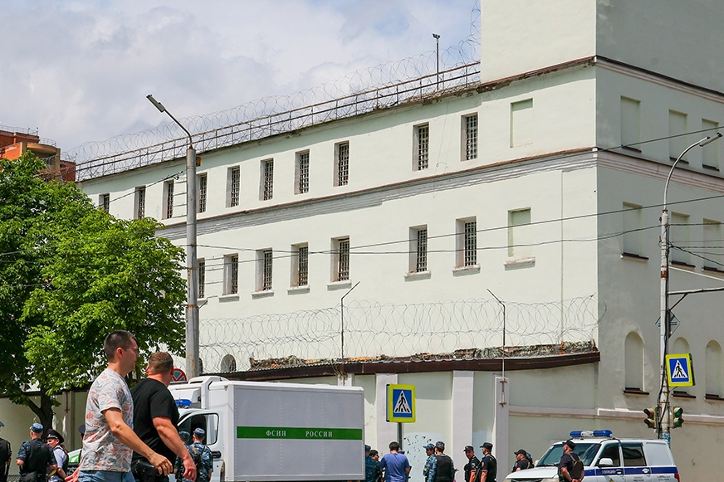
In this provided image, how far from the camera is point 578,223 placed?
135ft

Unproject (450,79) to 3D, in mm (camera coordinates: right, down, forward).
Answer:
(3060, -5595, 47175)

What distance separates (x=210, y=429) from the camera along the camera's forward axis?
1009 inches

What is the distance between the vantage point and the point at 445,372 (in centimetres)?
3668

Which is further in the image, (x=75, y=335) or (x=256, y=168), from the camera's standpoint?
(x=256, y=168)

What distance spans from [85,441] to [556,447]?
20719 mm

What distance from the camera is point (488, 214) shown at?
4383 cm

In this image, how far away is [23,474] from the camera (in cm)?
2150

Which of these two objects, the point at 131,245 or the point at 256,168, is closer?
the point at 131,245

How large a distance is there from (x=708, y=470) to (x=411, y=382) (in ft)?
35.9

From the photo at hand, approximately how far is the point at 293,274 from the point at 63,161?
54.7ft

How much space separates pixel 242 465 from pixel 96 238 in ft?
62.3

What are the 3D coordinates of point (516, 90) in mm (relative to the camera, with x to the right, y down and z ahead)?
(4986, -4890, 44094)

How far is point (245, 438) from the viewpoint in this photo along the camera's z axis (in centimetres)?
2550

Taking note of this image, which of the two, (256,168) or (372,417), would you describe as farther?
(256,168)

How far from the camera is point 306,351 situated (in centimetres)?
4875

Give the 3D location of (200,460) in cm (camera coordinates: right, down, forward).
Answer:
(-273, 372, 2306)

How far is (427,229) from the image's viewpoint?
151 ft

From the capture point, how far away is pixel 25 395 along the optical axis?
162ft

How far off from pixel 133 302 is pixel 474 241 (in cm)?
1113

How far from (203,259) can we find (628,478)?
95.1 ft
